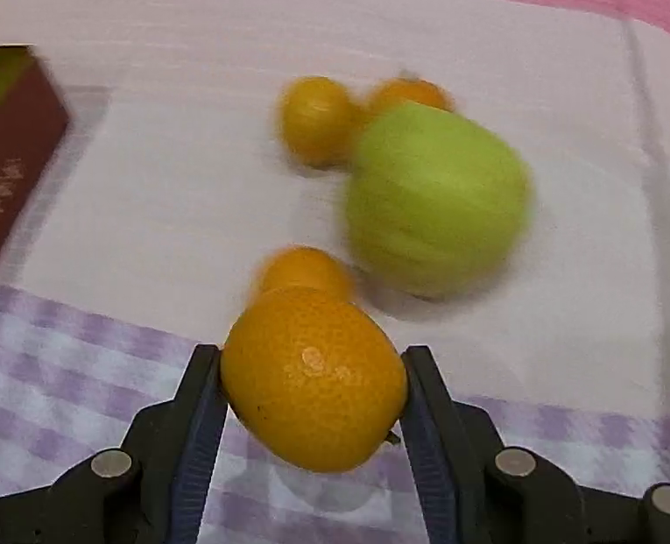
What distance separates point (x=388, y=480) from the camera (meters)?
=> 0.170 meters
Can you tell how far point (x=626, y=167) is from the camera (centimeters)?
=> 22.3 centimeters
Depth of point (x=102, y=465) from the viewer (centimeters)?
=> 7.5 centimeters
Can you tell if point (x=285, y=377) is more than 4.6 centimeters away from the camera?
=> Yes
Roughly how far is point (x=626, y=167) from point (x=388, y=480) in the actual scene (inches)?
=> 6.9 inches
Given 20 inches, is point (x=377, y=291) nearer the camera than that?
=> Yes
